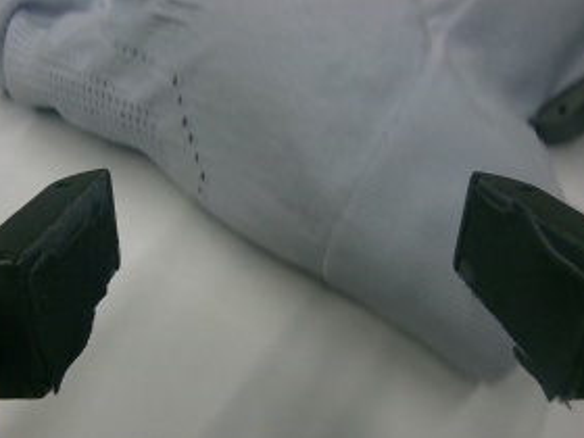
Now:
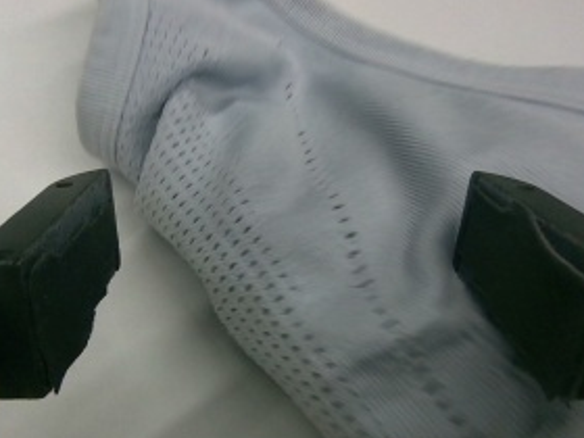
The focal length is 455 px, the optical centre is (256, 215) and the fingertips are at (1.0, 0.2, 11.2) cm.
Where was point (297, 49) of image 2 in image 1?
out of view
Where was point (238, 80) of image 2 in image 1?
[57, 7]
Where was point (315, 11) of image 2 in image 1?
out of view
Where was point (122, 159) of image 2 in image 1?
out of view
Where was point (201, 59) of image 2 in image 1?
out of view
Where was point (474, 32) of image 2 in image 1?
out of view
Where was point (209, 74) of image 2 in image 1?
[32, 4]
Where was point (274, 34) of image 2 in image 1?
out of view
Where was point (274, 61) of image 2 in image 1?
out of view
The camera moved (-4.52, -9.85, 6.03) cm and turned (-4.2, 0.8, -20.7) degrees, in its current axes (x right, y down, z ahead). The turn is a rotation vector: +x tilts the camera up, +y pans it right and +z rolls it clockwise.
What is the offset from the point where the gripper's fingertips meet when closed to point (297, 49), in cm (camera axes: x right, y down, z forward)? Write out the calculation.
Match in image 1: out of view, so can't triangulate
Depth by eye ~ 16.4 cm
Right of the camera = (x - centre x) * depth / focal length = (297 - 256) * 16.4 / 455 = 1.5 cm
Down from the camera = (y - centre y) * depth / focal length = (49 - 215) * 16.4 / 455 = -6.0 cm
Offset = (right, down, depth) - fingertips = (1.5, -6.0, 16.4) - (1.0, 0.2, 11.2) = (0.5, -6.2, 5.2) cm
Would the fingertips close on that exact spot? no
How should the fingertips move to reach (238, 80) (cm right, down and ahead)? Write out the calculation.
Match in image 1: (57, 7)
Lens distortion: small
With the camera's turn undone = (57, 7) rotated by (4.2, -0.8, 20.7) degrees = (138, -97)
Shift in y = -97 - 80 = -177 px
Pixels from centre = -97 - 215 = -312 px
Depth = (focal length * move down - pixels from centre * move ahead) / shift = (455 * (-9.85) - (-312) * 6.03) / (-177) = (-4481.75 - (-1881.36)) / (-177) = -2600.39 / (-177) = 14.7 cm
Right of the camera = (x - centre x) * depth / focal length = (238 - 256) * 14.7 / 455 = -0.6 cm
Down from the camera = (y - centre y) * depth / focal length = (80 - 215) * 14.7 / 455 = -4.4 cm
Offset = (right, down, depth) - fingertips = (-0.6, -4.4, 14.7) - (1.0, 0.2, 11.2) = (-1.6, -4.6, 3.5) cm
Would the fingertips close on that exact spot? no
